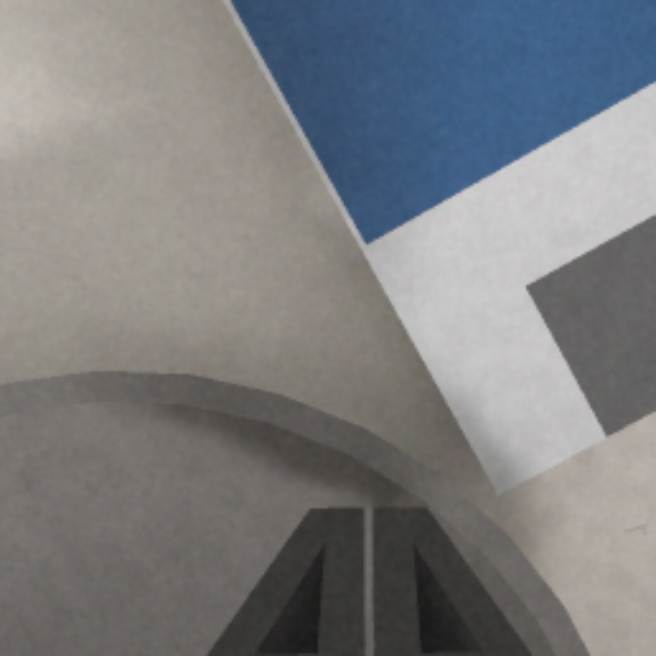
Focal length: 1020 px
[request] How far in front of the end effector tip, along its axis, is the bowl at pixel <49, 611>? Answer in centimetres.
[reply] 1.8 centimetres
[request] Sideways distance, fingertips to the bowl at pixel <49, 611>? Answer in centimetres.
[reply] 3.8 centimetres left
